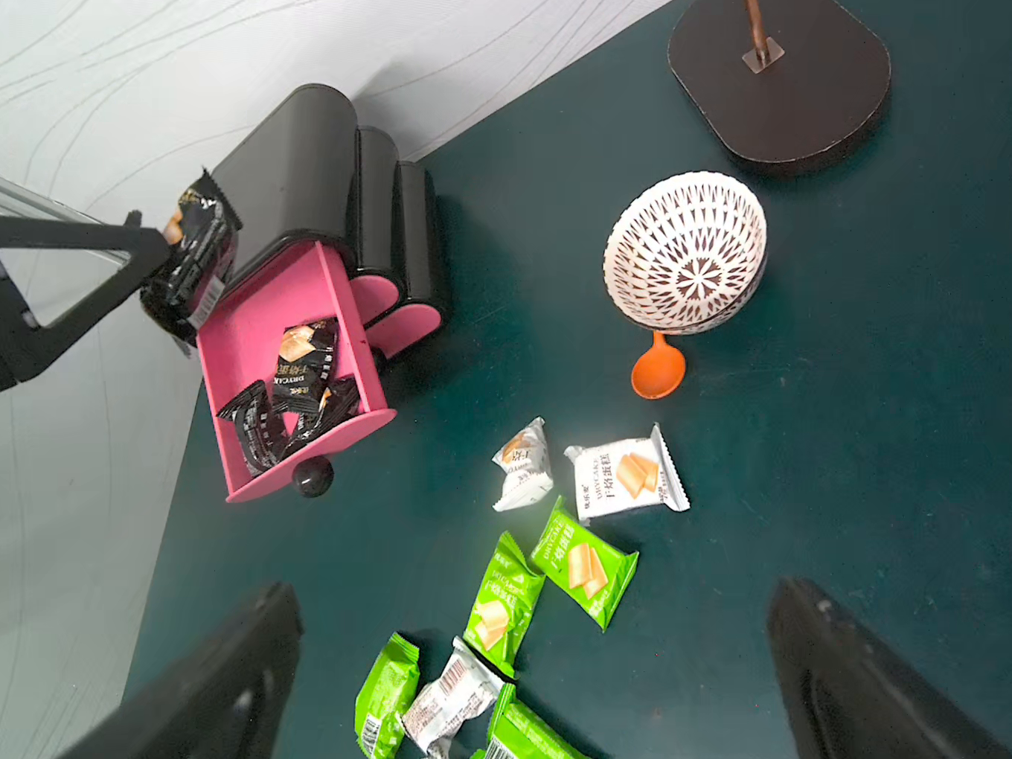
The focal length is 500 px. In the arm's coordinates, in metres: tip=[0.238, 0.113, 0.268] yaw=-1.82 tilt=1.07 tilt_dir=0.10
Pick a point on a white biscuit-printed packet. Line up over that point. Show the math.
White biscuit-printed packet: at (625, 474)
Where the gripper would land: (766, 627)
Error right in the image ~ -0.072 m
Error up in the image ~ 0.090 m
Image right, in the arm's axes = (cos(yaw), sin(yaw)) = (cos(-1.82), sin(-1.82)) = (-0.247, -0.969)
Image up, in the arm's axes = (-sin(yaw), cos(yaw)) = (0.969, -0.247)
Move = error right * image right + error up * image up = -0.072 * (-0.247, -0.969) + 0.090 * (0.969, -0.247) = (0.105, 0.048) m
New position = tip + move = (0.238, 0.113) + (0.105, 0.048) = (0.343, 0.161) m
Length of the move = sqrt(0.105**2 + 0.048**2) = 0.115 m
Lined up already (within 0.02 m)? 0.115 >= 0.02, so no
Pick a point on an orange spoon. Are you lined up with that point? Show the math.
Orange spoon: at (660, 368)
Where the gripper would land: (766, 627)
Error right in the image ~ -0.038 m
Error up in the image ~ 0.160 m
Image right, in the arm's axes = (cos(yaw), sin(yaw)) = (cos(-1.82), sin(-1.82)) = (-0.247, -0.969)
Image up, in the arm's axes = (-sin(yaw), cos(yaw)) = (0.969, -0.247)
Move = error right * image right + error up * image up = -0.038 * (-0.247, -0.969) + 0.160 * (0.969, -0.247) = (0.164, -0.003) m
New position = tip + move = (0.238, 0.113) + (0.164, -0.003) = (0.402, 0.110) m
Length of the move = sqrt(0.164**2 + (-0.003)**2) = 0.164 m
Lined up (within 0.02 m)? 0.164 >= 0.02, so no
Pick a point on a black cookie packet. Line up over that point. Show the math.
Black cookie packet: at (184, 288)
Where the gripper would land: (766, 627)
Error right in the image ~ -0.189 m
Error up in the image ~ 0.132 m
Image right, in the arm's axes = (cos(yaw), sin(yaw)) = (cos(-1.82), sin(-1.82)) = (-0.247, -0.969)
Image up, in the arm's axes = (-sin(yaw), cos(yaw)) = (0.969, -0.247)
Move = error right * image right + error up * image up = -0.189 * (-0.247, -0.969) + 0.132 * (0.969, -0.247) = (0.175, 0.151) m
New position = tip + move = (0.238, 0.113) + (0.175, 0.151) = (0.413, 0.264) m
Length of the move = sqrt(0.175**2 + 0.151**2) = 0.231 m
Lined up already (within 0.02 m)? 0.231 >= 0.02, so no
